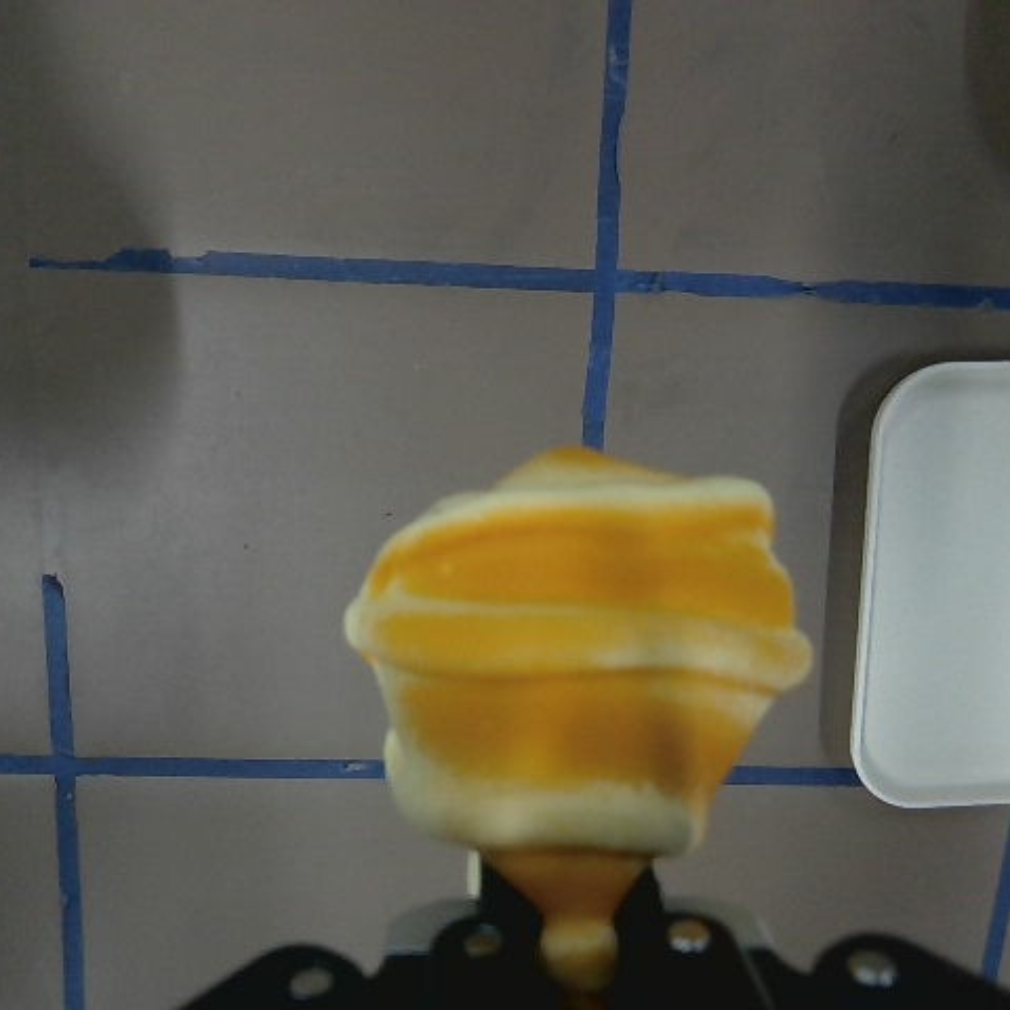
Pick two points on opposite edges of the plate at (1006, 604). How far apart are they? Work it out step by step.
Real size ≈ 22.2 cm
Edge pixels: (1001, 362), (1001, 802)
Size in pixels = 802 - 362 = 440 px
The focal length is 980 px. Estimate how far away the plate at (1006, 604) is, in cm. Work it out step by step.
Distance from the camera = focal length × real size / size in pixels = 980 × 22.2 / 440 = 49.4 cm
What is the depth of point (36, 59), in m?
0.391
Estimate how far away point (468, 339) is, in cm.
42.9
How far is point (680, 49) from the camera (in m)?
0.407
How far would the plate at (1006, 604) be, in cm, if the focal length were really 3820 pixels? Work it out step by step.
Distance from the camera = focal length × real size / size in pixels = 3820 × 22.2 / 440 = 192.7 cm
